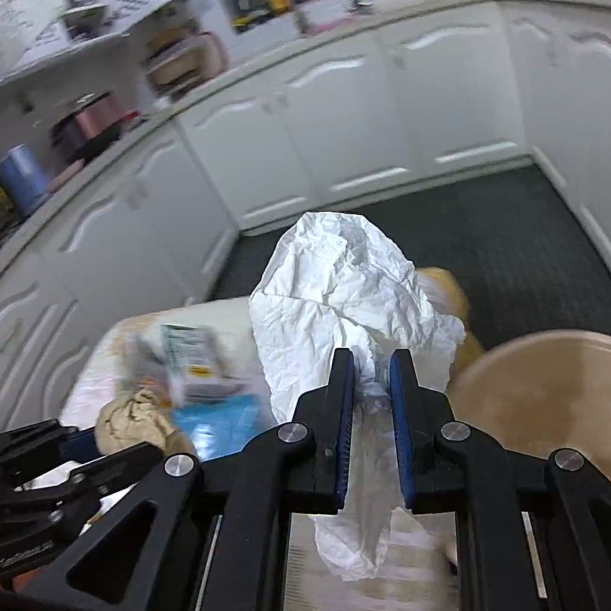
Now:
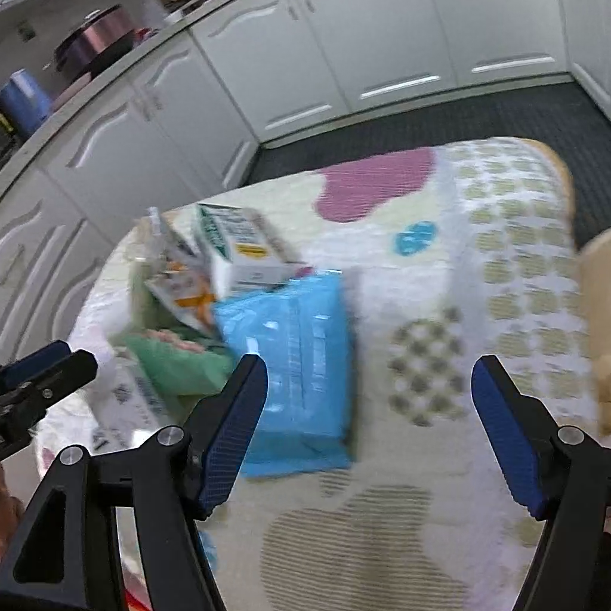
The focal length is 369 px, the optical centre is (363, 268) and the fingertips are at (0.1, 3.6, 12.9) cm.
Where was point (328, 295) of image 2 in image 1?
[251, 412]
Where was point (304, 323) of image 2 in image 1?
[234, 431]
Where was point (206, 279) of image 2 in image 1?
[166, 389]
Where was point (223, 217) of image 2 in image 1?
[181, 339]
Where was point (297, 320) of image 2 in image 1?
[229, 428]
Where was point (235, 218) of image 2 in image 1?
[192, 339]
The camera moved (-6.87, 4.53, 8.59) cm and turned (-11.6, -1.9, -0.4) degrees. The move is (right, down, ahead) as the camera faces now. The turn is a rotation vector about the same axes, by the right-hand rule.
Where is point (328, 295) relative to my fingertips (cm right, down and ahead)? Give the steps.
Same point in image 1: (251, 412)
Lens distortion: too large to triangulate
Estimated depth ≈ 23.2 cm
Right of the camera = (x − centre x) × depth / focal length = (328 − 363) × 23.2 / 369 = -2.2 cm
Down from the camera = (y − centre y) × depth / focal length = (295 − 268) × 23.2 / 369 = 1.7 cm
From the fingertips = (right, down, depth) − fingertips = (-2.2, 1.7, 23.2) − (0.1, 3.6, 12.9) = (-2.3, -1.9, 10.3) cm
Between the fingers? no
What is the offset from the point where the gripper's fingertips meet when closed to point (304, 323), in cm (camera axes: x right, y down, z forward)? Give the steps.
Same point in image 1: (234, 431)
Lens distortion: too large to triangulate
Estimated depth ≈ 22.3 cm
Right of the camera = (x − centre x) × depth / focal length = (304 − 363) × 22.3 / 369 = -3.6 cm
Down from the camera = (y − centre y) × depth / focal length = (323 − 268) × 22.3 / 369 = 3.3 cm
From the fingertips = (right, down, depth) − fingertips = (-3.6, 3.3, 22.3) − (0.1, 3.6, 12.9) = (-3.7, -0.3, 9.4) cm
Between the fingers? no
